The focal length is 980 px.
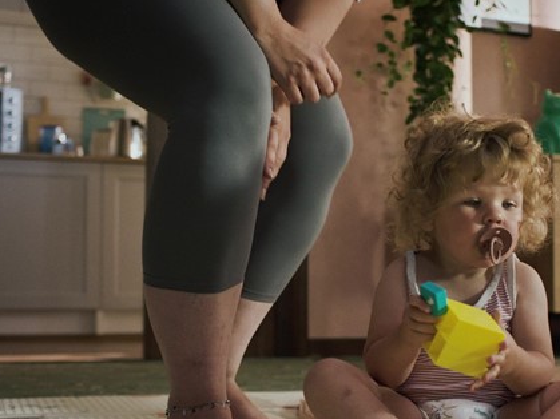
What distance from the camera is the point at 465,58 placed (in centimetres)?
259

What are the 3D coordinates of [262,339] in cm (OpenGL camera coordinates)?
(-5, -37, -279)

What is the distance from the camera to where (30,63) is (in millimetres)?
4739

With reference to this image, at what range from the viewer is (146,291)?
0.93 meters

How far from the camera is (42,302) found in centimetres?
396

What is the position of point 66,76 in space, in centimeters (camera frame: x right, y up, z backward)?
(-101, 63, -478)

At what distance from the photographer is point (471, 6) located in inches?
83.6

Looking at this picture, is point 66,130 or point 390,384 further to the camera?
point 66,130

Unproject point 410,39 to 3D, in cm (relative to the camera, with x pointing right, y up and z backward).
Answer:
(37, 48, -273)

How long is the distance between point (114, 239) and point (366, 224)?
1684mm

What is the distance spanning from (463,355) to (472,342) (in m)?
0.02

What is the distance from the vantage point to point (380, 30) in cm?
292

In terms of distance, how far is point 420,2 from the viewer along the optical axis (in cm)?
266

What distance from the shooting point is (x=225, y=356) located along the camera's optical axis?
3.08 ft

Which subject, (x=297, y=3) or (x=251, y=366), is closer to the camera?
(x=297, y=3)

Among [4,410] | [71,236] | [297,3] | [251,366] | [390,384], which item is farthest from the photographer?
[71,236]

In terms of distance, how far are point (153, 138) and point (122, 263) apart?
1367 mm

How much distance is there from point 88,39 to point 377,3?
2.05 metres

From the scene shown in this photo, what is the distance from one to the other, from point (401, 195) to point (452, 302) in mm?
298

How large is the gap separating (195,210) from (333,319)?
1.87 metres

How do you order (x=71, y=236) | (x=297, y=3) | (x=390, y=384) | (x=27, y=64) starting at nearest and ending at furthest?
(x=390, y=384)
(x=297, y=3)
(x=71, y=236)
(x=27, y=64)

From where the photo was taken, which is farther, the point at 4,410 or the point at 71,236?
the point at 71,236

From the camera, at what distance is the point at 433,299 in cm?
71
